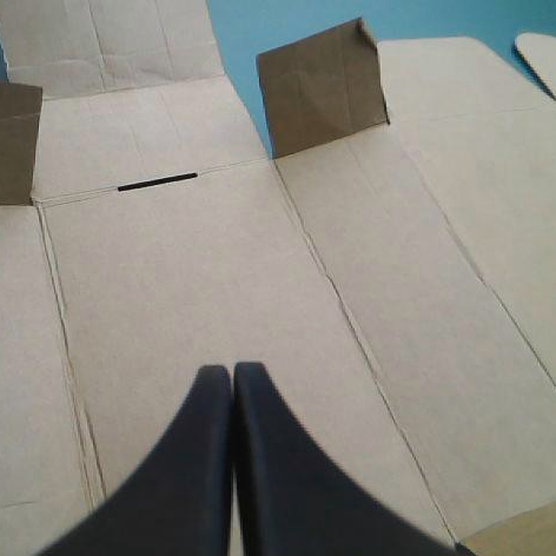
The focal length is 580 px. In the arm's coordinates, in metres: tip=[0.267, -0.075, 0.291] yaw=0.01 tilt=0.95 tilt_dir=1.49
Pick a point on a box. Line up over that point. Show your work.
Box: at (160, 295)
Going straight down, the gripper lands at: (182, 549)
Offset right in the image ≈ -0.018 m
Offset up in the image ≈ 0.146 m
Image right, in the arm's axes = (cos(yaw), sin(yaw)) = (cos(0.01), sin(0.01)) = (1.000, 0.010)
Image up, in the arm's axes = (-sin(yaw), cos(yaw)) = (-0.010, 1.000)
Move = offset right × image right + offset up × image up = -0.018 × (1.000, 0.010) + 0.146 × (-0.010, 1.000) = (-0.019, 0.146) m
New position = tip + move = (0.267, -0.075) + (-0.019, 0.146) = (0.248, 0.071) m
Length of the move = √((-0.019)² + 0.146²) = 0.147 m
Lined up already (within 0.02 m)? 0.147 ≥ 0.02, so no
